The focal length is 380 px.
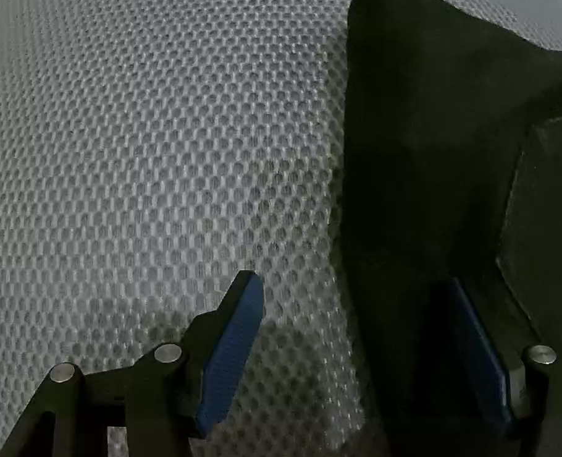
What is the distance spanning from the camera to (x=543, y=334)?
11.1cm

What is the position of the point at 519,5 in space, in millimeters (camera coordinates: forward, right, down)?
(183, 155, -148)

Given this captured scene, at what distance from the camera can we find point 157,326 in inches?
4.69

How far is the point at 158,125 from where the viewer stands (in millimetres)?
140

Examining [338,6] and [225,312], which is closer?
[225,312]

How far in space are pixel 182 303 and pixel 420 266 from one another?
80mm

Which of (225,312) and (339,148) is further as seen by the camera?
(339,148)

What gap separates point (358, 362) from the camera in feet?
0.395

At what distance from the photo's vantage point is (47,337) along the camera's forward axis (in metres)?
0.114

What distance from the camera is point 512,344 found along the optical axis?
7.4 cm

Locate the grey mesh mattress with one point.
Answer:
[104,106]

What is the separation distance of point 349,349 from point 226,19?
15.1 cm

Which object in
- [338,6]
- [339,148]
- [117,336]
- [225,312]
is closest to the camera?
[225,312]

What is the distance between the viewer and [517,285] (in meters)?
0.115

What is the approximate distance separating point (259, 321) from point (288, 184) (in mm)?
50

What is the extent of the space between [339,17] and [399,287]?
0.130 m

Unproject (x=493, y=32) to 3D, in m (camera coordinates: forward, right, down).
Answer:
(0.142, 0.099, -0.093)

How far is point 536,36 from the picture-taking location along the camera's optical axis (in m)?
0.175
